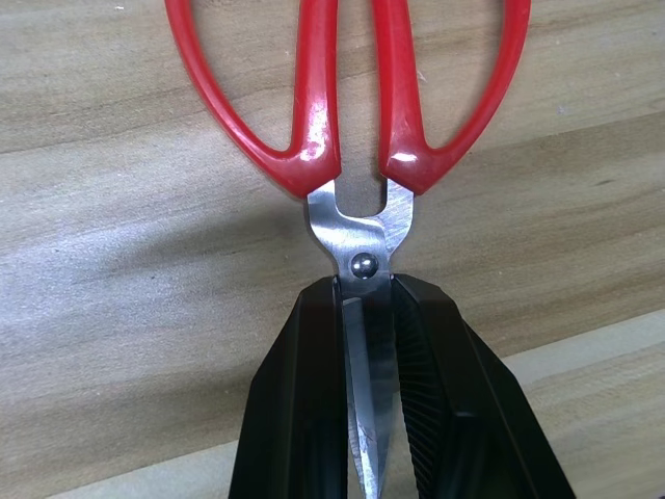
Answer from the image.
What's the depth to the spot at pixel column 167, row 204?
10.0 cm

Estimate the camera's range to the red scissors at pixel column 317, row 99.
9.7 cm

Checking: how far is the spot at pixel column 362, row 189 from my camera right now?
10.6 cm

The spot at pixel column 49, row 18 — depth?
9.3 cm

